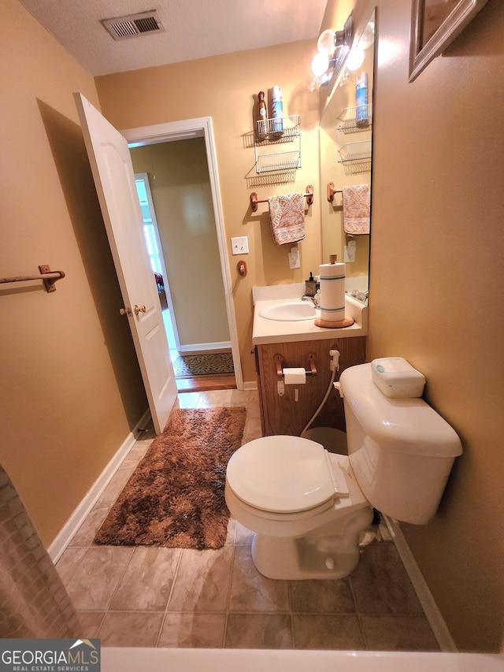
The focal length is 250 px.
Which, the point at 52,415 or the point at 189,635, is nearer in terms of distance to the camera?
the point at 189,635

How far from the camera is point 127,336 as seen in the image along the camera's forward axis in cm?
192

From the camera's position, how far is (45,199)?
1233 millimetres

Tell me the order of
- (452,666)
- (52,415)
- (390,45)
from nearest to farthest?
(452,666) < (390,45) < (52,415)

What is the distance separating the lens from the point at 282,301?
1922 mm

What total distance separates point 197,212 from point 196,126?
1195 millimetres

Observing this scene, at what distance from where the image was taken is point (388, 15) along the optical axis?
2.61 ft

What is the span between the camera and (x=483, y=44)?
48 centimetres

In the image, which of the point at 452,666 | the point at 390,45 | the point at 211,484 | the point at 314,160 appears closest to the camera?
the point at 452,666

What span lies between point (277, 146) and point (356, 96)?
74 cm

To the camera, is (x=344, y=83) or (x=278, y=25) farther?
(x=278, y=25)

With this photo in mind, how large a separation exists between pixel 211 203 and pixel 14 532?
3.04 meters

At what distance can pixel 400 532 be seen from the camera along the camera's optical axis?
100 cm

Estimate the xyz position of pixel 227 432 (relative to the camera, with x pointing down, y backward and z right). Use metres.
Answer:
(0.67, -1.77, -0.17)

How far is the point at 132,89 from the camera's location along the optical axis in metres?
1.71

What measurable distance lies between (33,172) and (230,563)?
1.92 m

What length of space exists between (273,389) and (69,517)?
3.76 ft

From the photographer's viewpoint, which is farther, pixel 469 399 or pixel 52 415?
pixel 52 415

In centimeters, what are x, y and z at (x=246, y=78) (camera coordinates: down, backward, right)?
(-167, -165, -3)

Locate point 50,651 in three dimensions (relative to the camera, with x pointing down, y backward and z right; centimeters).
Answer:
(62, -50, -40)

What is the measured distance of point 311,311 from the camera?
1638 millimetres

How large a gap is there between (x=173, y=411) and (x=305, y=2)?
2668 mm

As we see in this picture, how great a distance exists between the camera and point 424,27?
0.62m
